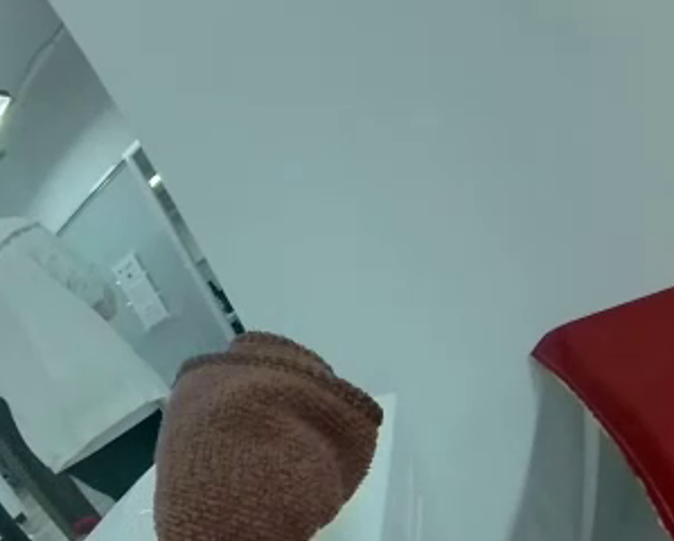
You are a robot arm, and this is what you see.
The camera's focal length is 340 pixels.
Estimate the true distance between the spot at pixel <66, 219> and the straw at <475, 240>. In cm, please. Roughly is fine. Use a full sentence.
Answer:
I can't tell, because I don't see any straw.
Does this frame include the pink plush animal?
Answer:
no
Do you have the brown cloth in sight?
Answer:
yes
